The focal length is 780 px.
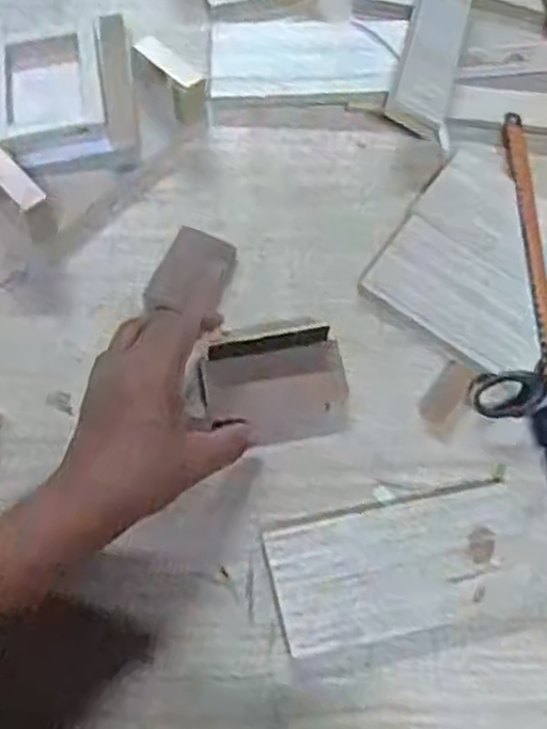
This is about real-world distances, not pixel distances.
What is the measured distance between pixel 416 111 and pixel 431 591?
1.075ft

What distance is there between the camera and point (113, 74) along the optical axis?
54.9cm

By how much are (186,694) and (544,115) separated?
0.46 m

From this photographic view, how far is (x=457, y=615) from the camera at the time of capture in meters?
0.46

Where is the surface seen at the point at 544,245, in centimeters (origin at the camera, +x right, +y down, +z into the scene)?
(19.0, -8.5, 55.0)

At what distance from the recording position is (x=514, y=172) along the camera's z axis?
56.1 cm

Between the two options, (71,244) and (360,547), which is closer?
(360,547)

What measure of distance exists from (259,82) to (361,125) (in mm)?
85

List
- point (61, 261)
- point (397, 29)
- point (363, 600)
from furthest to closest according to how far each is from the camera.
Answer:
1. point (397, 29)
2. point (61, 261)
3. point (363, 600)

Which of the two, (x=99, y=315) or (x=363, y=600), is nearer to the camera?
(x=363, y=600)

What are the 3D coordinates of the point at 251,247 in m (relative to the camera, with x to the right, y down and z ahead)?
(-0.016, -0.083, 0.544)

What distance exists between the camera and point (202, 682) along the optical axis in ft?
1.46

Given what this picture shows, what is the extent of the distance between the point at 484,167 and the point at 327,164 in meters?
0.11

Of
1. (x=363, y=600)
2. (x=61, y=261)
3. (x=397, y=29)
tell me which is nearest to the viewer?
(x=363, y=600)

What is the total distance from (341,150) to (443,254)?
0.11 meters

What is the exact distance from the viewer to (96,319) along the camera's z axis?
533 mm

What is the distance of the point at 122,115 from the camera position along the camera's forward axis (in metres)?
0.54

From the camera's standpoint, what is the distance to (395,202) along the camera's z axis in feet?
1.83

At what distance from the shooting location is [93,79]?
549mm

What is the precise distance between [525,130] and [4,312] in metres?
0.40

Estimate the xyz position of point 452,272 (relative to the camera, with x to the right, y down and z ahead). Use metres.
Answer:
(0.123, -0.064, 0.537)

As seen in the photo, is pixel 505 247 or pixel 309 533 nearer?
pixel 309 533

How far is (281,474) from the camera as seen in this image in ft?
1.59
